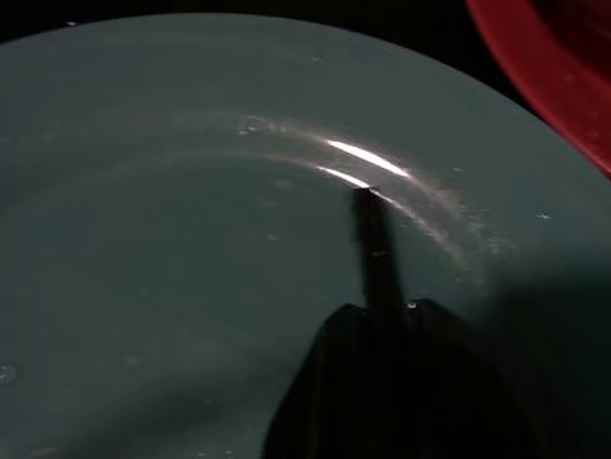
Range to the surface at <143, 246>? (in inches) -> The surface at <143, 246> sits about 5in away.
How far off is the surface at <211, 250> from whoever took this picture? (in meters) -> 0.12m, roughly.
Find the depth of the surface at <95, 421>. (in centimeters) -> The surface at <95, 421> sits about 10cm away.
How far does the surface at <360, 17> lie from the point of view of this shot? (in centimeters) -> Maybe 16cm.
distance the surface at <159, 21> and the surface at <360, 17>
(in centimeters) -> roughly 6cm
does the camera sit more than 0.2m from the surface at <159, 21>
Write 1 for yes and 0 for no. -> 0
